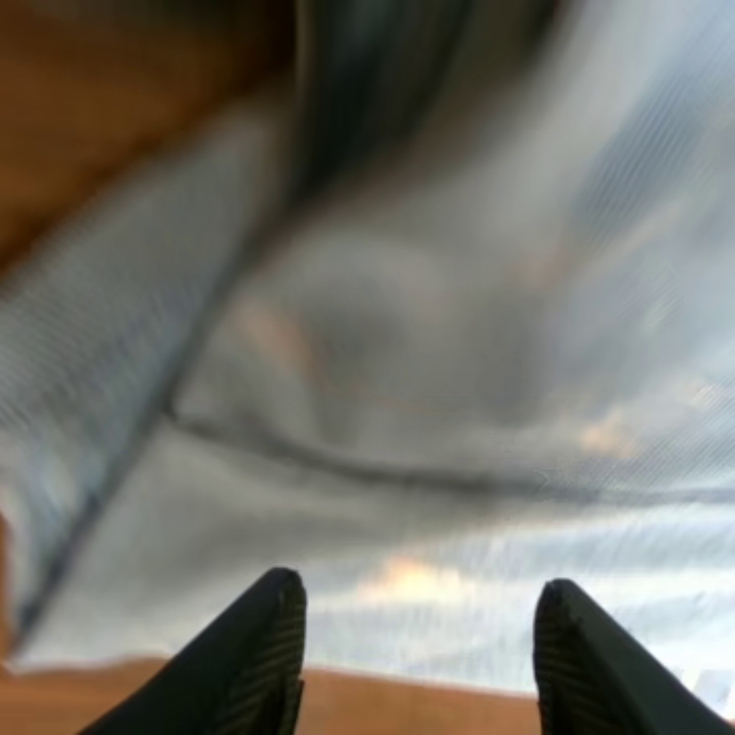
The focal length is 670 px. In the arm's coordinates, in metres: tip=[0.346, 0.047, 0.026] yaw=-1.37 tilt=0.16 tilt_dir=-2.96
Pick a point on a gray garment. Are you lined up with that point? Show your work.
Gray garment: pixel (652, 358)
Spot straight below the gripper: (422, 443)
Offset right in the image ≈ 0.039 m
Offset up in the image ≈ 0.020 m
Image right, in the arm's axes = (cos(yaw), sin(yaw)) = (cos(-1.37), sin(-1.37)) = (0.199, -0.980)
Image up, in the arm's axes = (-sin(yaw), cos(yaw)) = (0.980, 0.199)
Move = offset right * image right + offset up * image up = 0.039 * (0.199, -0.980) + 0.020 * (0.980, 0.199) = (0.027, -0.034) m
Goal = tip + move = (0.346, 0.047) + (0.027, -0.034) = (0.373, 0.013) m
Distance to move = sqrt(0.027^2 + (-0.034)^2) = 0.043 m
Lined up (within 0.02 m)? 0.043 >= 0.02, so no
